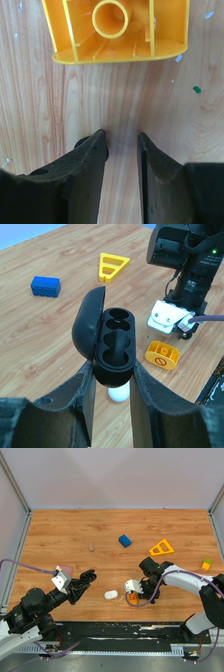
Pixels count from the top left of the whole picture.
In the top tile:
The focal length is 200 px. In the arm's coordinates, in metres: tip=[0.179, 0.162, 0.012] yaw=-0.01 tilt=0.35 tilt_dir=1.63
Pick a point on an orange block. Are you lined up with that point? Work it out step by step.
Orange block: pixel (117, 30)
Spot straight below the gripper: (120, 133)
Error right in the picture ~ 0.004 m
Error up in the picture ~ 0.079 m
Picture right, in the arm's axes = (cos(yaw), sin(yaw)) = (cos(-0.01), sin(-0.01)) = (1.000, -0.010)
Picture up, in the arm's axes = (-sin(yaw), cos(yaw)) = (0.010, 1.000)
Move = error right * picture right + error up * picture up = 0.004 * (1.000, -0.010) + 0.079 * (0.010, 1.000) = (0.005, 0.079) m
Goal = tip + move = (0.179, 0.162) + (0.005, 0.079) = (0.184, 0.241) m
Distance to move = sqrt(0.005**2 + 0.079**2) = 0.079 m
Lined up (within 0.02 m)? 0.079 >= 0.02, so no
